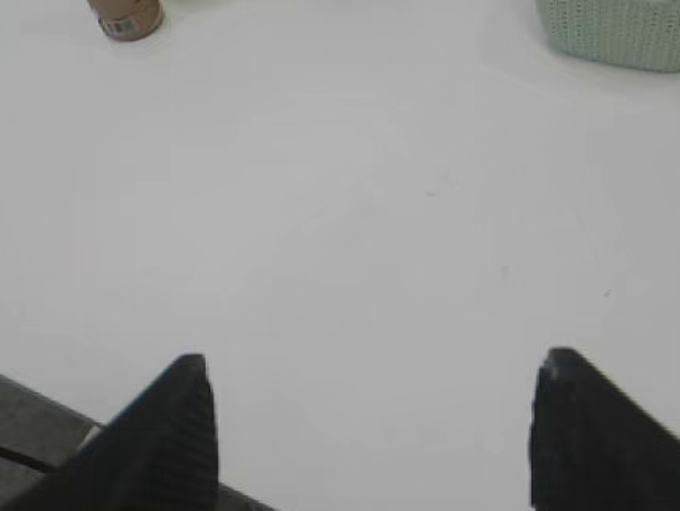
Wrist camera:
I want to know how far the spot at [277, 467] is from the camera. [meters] 0.454 meters.
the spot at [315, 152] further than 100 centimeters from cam Nope.
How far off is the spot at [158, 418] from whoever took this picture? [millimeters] 97 millimeters.
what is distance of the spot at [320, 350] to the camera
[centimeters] 49.2 centimeters.
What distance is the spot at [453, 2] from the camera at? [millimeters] 664 millimeters.
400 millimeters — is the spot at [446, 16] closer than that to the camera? Nope.
